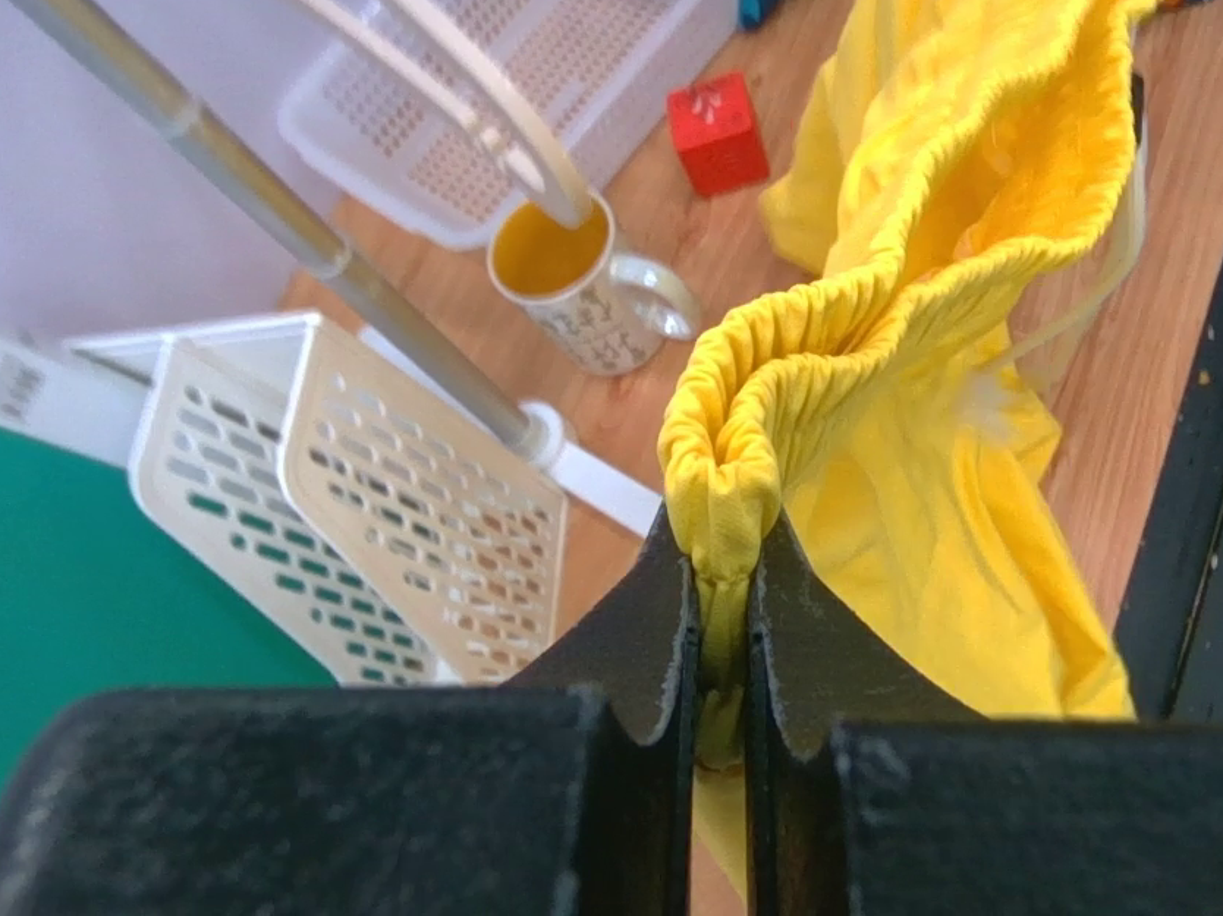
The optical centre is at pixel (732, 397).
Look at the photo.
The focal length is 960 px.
Estimate the camera-relative 3D coordinates of the mug. Units: cm. Axes: x right, y up, z forward. -8.1, 6.4, 61.2
